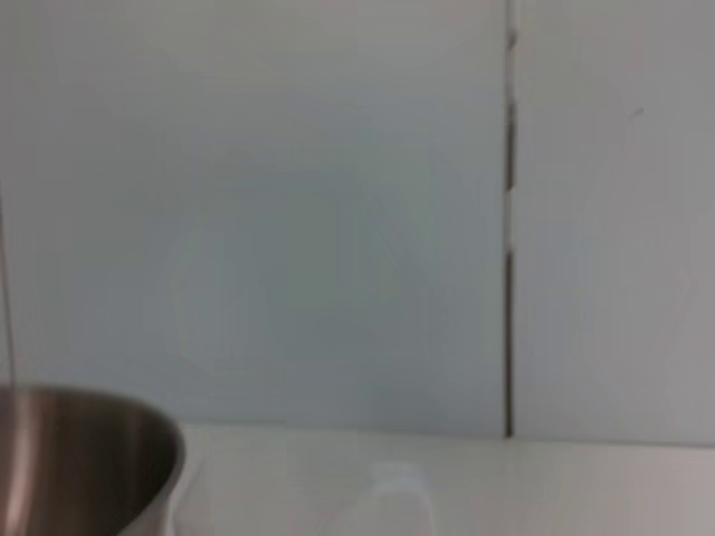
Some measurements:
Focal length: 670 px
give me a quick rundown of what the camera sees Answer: Mostly a plain pale grey-white wall or panel surface, with a dark, broken vertical gap running down it right of center. A shiny metal bowl or pot is partly in view at the lower left, cut off by the frame. A light surface runs along the bottom, and the image is fairly blurry.
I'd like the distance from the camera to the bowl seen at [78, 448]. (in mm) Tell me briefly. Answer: Looks like 281 mm.
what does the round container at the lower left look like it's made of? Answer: Shiny metal, probably stainless steel
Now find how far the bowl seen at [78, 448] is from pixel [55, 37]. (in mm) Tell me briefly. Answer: roughly 362 mm
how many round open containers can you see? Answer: One
